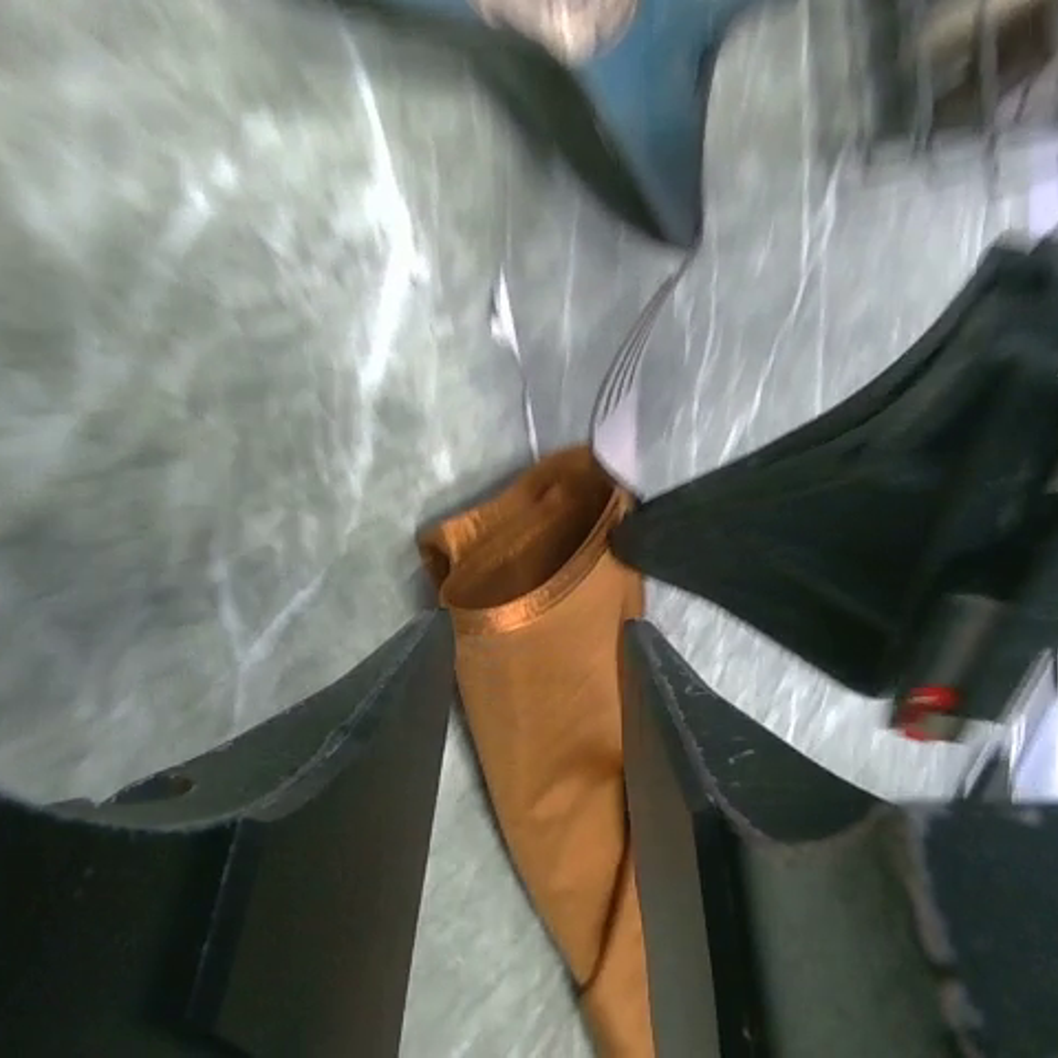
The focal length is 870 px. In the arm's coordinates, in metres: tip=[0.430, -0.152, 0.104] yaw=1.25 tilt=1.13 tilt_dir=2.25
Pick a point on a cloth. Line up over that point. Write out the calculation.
Cloth: at (534, 589)
Spot straight below the gripper: (273, 601)
Offset right in the picture ≈ 0.059 m
Offset up in the picture ≈ 0.002 m
Picture right, in the arm's axes = (cos(yaw), sin(yaw)) = (cos(1.25), sin(1.25)) = (0.315, 0.949)
Picture up, in the arm's axes = (-sin(yaw), cos(yaw)) = (-0.949, 0.315)
Move = offset right × picture right + offset up × picture up = 0.059 × (0.315, 0.949) + 0.002 × (-0.949, 0.315) = (0.017, 0.057) m
New position = tip + move = (0.430, -0.152) + (0.017, 0.057) = (0.447, -0.095) m
Distance to move = √(0.017² + 0.057²) = 0.059 m
Lined up before the move (within 0.02 m)? 0.059 ≥ 0.02, so no
